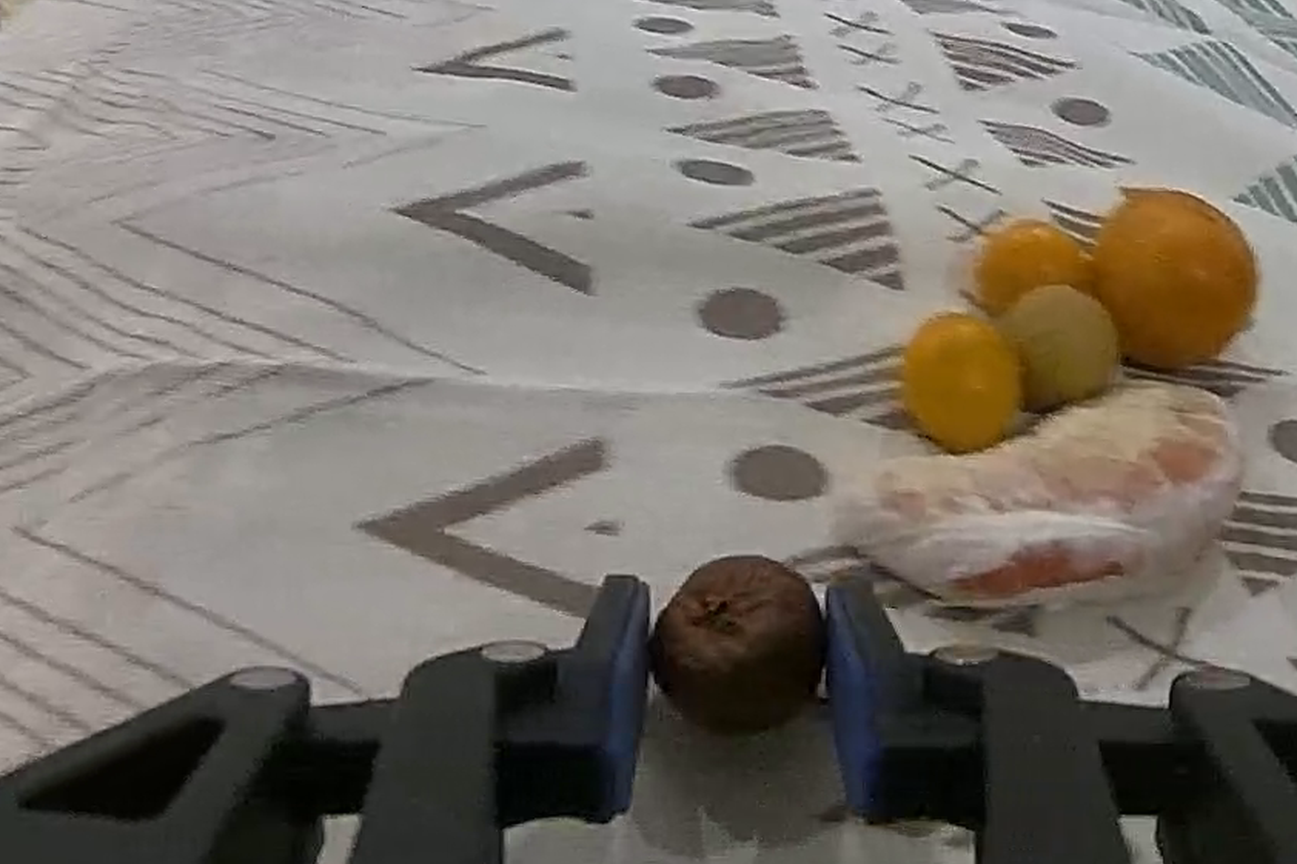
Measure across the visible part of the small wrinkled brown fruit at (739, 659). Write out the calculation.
True span ≈ 2.2 cm
Edge pixels: (739, 556), (739, 735)
Apparent span = 735 - 556 = 179 px
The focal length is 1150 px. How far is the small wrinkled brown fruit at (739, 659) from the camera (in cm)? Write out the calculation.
Depth = focal length · true span / apparent span = 1150 · 2.2 / 179 = 14.1 cm
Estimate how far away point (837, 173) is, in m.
0.288
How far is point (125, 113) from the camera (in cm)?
27.0
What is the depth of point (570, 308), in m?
0.238
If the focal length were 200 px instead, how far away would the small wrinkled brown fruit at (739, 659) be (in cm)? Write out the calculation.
Depth = focal length · true span / apparent span = 200 · 2.2 / 179 = 2.5 cm
